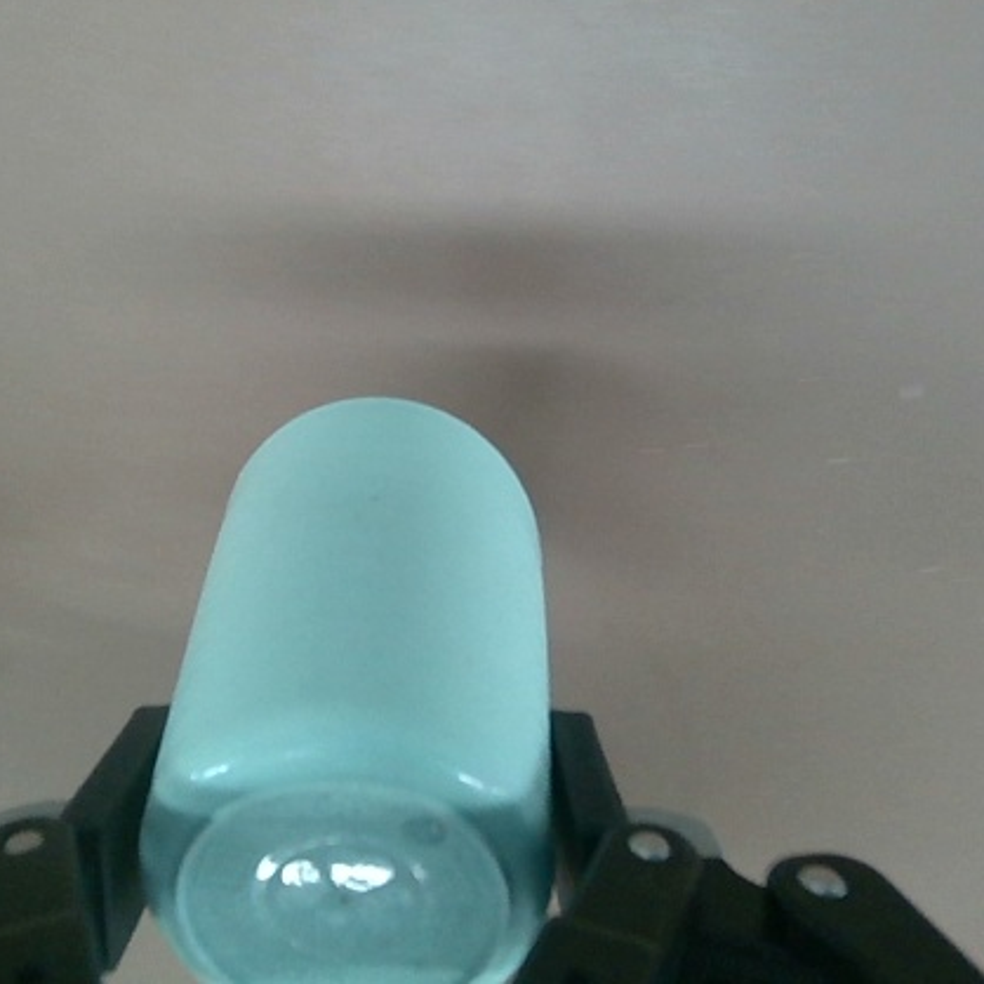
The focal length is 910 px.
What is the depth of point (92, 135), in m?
0.363
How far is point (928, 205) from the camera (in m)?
0.343
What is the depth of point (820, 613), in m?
0.396
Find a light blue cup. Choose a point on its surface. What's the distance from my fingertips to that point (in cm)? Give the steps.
Where the fingertips would meet: at (369, 754), depth ≈ 16.4 cm
Light blue cup: at (347, 820), depth ≈ 11.3 cm
Ahead = object depth − fingertip depth = 11.3 − 16.4 = -5.1 cm
Right of the fingertips ≈ 0.0 cm
Down from the fingertips ≈ -1.0 cm
Straight-line distance = √(ahead² + right² + down²) = √((-5.1)² + 0.0² + (-1.0)²) = 5.2 cm
